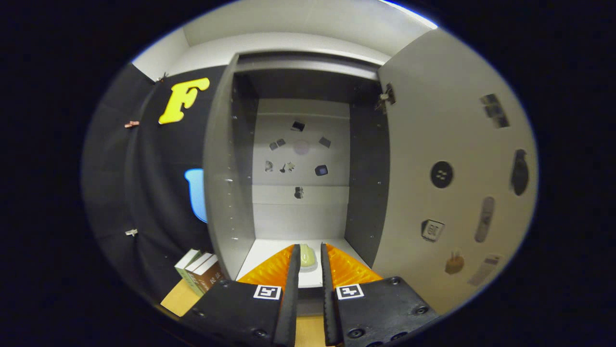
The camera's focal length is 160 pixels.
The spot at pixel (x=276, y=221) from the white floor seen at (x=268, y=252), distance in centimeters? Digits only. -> 13.7
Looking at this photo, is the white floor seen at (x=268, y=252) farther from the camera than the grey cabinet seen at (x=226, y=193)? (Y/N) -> Y.
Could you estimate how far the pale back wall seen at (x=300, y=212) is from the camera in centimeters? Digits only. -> 55.3
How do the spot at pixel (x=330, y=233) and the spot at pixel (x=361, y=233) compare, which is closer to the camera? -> spot at pixel (x=361, y=233)
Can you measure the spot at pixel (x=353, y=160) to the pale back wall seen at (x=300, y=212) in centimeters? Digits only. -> 27.8
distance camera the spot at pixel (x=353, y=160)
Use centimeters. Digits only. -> 51.7
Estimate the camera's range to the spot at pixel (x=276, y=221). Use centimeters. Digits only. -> 54.5
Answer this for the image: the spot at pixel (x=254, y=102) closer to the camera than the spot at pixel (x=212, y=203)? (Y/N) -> N.
